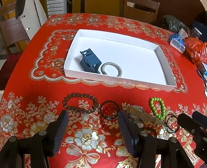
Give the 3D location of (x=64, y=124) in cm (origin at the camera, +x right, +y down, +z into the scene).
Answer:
(-3.8, 4.0, 9.6)

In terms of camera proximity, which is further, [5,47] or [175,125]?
[5,47]

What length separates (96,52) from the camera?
33.4 centimetres

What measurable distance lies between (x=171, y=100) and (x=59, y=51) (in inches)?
15.47

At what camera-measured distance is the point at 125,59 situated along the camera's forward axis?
0.34 m

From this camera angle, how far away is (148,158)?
2.01 inches

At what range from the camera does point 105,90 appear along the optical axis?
0.877 feet

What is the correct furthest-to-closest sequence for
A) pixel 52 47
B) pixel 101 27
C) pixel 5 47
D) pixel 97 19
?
pixel 5 47 → pixel 97 19 → pixel 101 27 → pixel 52 47

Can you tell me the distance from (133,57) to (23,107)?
0.37 metres

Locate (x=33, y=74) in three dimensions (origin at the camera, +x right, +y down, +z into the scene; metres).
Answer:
(-0.198, -0.028, 0.256)

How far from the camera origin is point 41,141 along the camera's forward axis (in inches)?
2.38

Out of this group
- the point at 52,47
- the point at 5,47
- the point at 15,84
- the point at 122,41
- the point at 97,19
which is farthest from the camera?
the point at 5,47

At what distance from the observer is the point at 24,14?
20.46 inches

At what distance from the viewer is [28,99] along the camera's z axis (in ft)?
0.70

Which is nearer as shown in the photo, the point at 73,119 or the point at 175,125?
the point at 73,119

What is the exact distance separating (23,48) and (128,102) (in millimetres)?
1431

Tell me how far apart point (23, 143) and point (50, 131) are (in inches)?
1.06

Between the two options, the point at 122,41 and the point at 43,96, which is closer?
the point at 43,96

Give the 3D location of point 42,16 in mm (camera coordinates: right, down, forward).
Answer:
(-470, -561, 633)

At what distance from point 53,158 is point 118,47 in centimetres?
38.2

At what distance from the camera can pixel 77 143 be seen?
0.19 metres

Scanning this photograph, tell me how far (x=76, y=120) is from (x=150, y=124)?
0.583 feet

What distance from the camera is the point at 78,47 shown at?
1.107 ft
